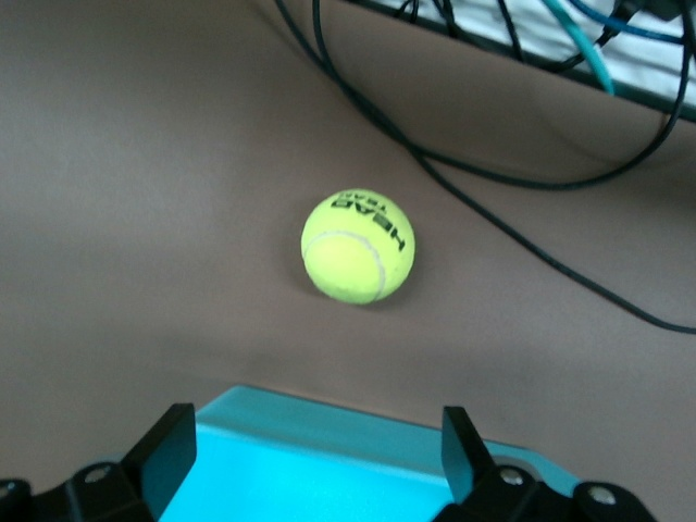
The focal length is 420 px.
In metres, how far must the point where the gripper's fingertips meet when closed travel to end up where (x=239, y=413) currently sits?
0.068

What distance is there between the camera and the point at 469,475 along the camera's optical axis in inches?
4.53

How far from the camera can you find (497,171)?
29.3 centimetres

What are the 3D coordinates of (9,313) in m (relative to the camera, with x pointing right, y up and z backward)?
(-0.218, -0.033, -0.266)

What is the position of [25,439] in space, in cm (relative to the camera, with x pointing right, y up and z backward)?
(-20.6, -11.2, -26.4)

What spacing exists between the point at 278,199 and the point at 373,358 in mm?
124

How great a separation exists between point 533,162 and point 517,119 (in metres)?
0.033

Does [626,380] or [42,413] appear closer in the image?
[42,413]

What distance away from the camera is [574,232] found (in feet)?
0.973

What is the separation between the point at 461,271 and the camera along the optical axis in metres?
0.290

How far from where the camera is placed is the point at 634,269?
299 mm

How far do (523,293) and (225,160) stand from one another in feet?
0.731

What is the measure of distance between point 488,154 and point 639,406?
0.681 feet

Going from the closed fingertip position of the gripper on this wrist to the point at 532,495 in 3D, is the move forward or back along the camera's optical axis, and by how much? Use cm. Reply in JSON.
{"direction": "back", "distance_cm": 6.5}

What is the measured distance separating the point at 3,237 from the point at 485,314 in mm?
321

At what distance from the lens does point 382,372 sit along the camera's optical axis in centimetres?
28.3

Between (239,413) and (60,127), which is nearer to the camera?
(239,413)

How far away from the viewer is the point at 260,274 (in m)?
0.279

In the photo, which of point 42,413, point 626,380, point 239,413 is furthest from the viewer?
point 626,380

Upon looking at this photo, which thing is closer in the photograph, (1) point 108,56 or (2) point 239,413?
(2) point 239,413

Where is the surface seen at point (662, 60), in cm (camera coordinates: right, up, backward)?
(23.3, 15.1, -31.2)

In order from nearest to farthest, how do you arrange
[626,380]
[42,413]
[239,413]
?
[239,413] → [42,413] → [626,380]

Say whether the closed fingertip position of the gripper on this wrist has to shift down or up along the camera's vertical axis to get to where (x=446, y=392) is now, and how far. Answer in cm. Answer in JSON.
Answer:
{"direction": "down", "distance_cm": 2.8}

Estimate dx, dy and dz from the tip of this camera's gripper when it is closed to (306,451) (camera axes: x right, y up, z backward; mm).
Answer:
(-8, -21, -16)

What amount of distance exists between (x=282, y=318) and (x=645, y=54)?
1.079ft

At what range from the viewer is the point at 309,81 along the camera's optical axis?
0.285 meters

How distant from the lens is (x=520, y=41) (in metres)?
0.306
